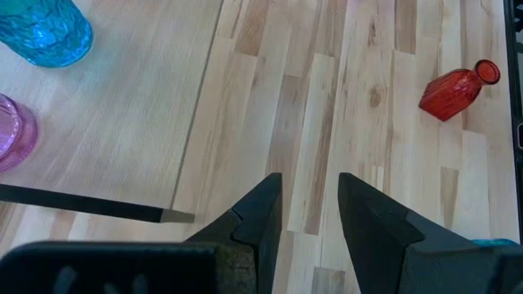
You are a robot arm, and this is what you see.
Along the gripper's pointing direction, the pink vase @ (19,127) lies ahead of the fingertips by 11.6 cm.
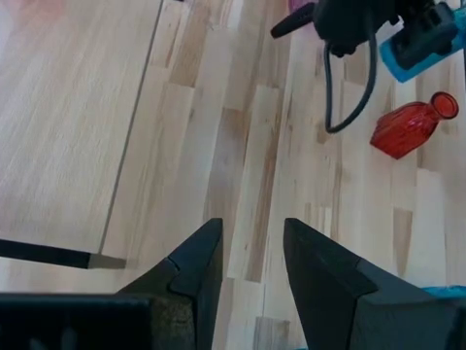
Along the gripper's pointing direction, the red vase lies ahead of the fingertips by 32.7 cm.
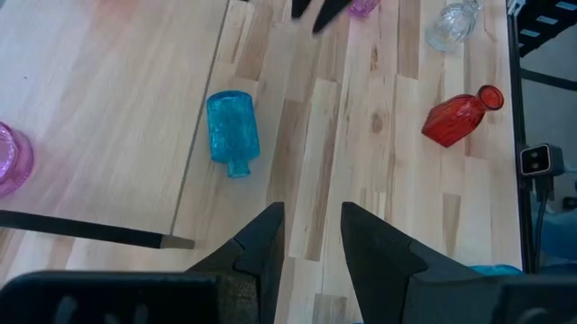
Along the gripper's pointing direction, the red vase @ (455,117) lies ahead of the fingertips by 32.7 cm.
